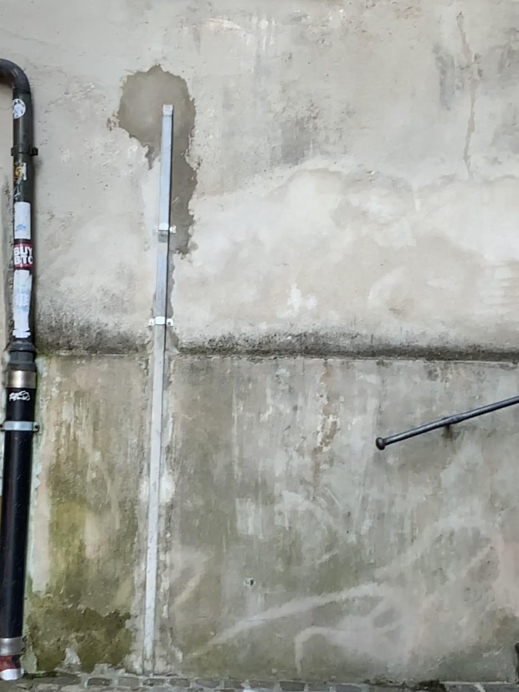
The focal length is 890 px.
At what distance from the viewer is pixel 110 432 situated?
357cm

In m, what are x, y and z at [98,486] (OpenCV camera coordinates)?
(-0.65, 0.56, 3.54)

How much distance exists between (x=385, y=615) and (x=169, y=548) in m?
0.90

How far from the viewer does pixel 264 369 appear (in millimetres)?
3623

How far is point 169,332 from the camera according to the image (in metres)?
3.64

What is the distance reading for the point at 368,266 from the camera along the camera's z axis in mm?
3723

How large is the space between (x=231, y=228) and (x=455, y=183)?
962 mm

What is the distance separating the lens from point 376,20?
3809 millimetres

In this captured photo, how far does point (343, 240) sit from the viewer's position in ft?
12.3

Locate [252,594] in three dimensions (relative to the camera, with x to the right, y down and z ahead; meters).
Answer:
(-0.03, 0.99, 3.50)

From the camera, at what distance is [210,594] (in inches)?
137

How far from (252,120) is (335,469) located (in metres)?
1.49

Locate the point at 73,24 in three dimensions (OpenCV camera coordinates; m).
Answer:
(-0.78, -1.35, 3.78)

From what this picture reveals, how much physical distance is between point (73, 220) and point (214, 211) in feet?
1.94

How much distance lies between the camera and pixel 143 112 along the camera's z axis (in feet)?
12.3

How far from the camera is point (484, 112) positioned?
3.82 meters
